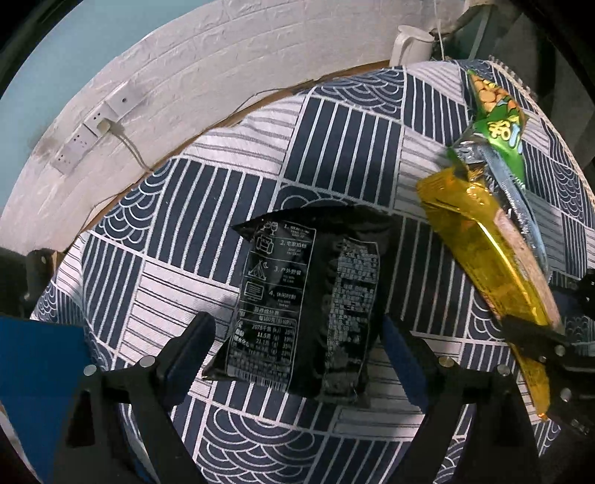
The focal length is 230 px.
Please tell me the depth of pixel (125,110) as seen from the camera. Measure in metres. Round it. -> 0.39 m
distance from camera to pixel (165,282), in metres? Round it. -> 0.13 m
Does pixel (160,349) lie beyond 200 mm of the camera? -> no
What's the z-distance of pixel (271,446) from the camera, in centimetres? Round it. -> 10 cm
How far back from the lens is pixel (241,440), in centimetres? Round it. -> 10 cm
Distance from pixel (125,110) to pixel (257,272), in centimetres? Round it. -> 64 cm
